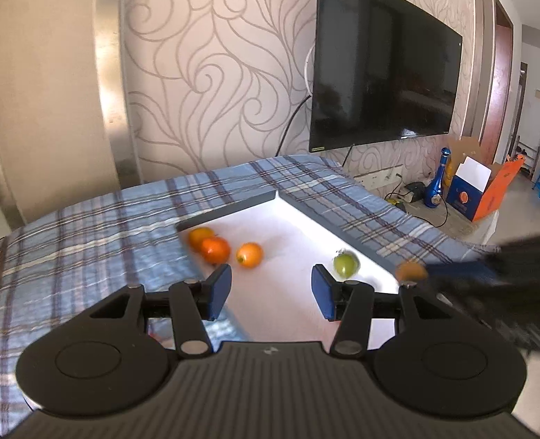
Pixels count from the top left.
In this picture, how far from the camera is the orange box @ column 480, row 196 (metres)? 0.970 m
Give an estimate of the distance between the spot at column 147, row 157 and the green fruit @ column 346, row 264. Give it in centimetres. 52.0 cm
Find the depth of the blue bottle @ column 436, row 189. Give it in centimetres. 109.1 cm
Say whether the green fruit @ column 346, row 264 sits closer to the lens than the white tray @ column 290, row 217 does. Yes
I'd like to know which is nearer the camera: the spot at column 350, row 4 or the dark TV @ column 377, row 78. The spot at column 350, row 4
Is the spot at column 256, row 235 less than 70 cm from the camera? Yes
